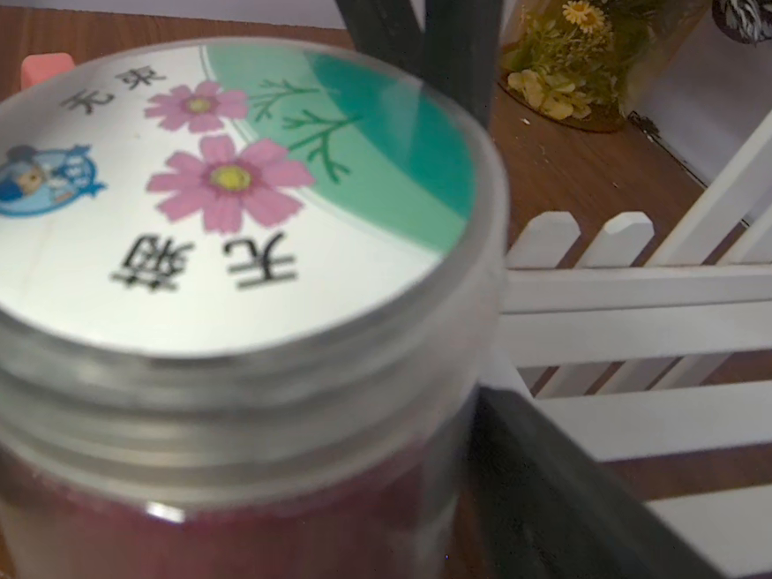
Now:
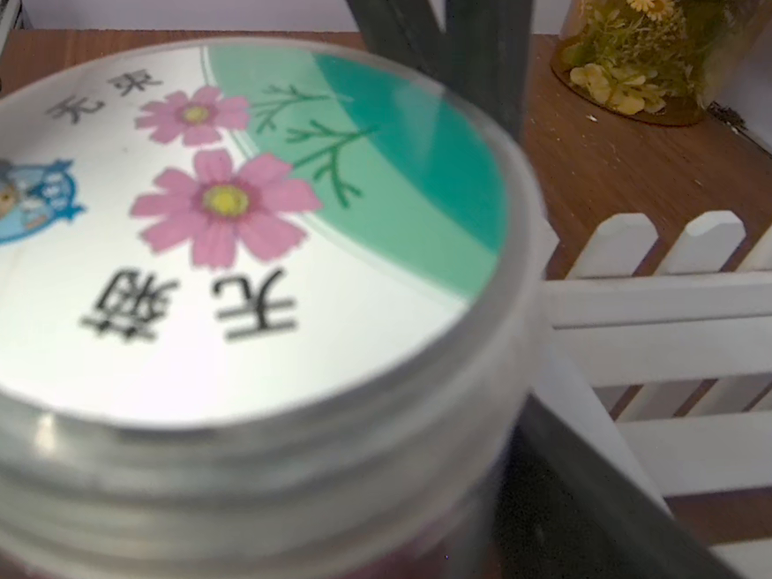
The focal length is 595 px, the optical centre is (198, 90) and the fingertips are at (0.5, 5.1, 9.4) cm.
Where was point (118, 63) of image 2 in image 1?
[123, 60]
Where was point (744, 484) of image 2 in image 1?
[638, 453]
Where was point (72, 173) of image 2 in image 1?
[91, 156]
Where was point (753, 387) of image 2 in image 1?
[654, 369]
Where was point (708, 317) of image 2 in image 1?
[617, 307]
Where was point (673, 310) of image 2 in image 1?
[589, 299]
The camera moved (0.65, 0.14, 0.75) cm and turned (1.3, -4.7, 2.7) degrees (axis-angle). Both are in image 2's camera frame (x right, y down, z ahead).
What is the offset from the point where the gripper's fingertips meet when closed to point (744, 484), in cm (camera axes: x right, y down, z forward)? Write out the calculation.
Match in image 1: (638, 453)
Lens distortion: small, but non-square pixels can throw off triangulation
Depth by eye ≈ 17.5 cm
Right of the camera ≈ 16.1 cm
Down from the camera ≈ 10.9 cm
From the fingertips = (right, down, depth) - fingertips = (16.1, 10.9, 17.5) - (0.5, 5.1, 9.4) = (15.6, 5.8, 8.1) cm
Between the fingers? no
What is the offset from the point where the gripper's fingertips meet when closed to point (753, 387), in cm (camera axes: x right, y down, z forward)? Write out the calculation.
Match in image 1: (654, 369)
Lens distortion: small
With the camera's turn undone = (654, 369) rotated by (-1.3, 4.7, -2.7) degrees = (757, 382)
Parallax in y = 382 - 387 = -5 px, too small to triangulate
Depth by eye ≈ 20.2 cm
Right of the camera ≈ 18.9 cm
Down from the camera ≈ 9.5 cm
From the fingertips = (right, down, depth) - fingertips = (18.9, 9.5, 20.2) - (0.5, 5.1, 9.4) = (18.4, 4.4, 10.8) cm
Between the fingers? no
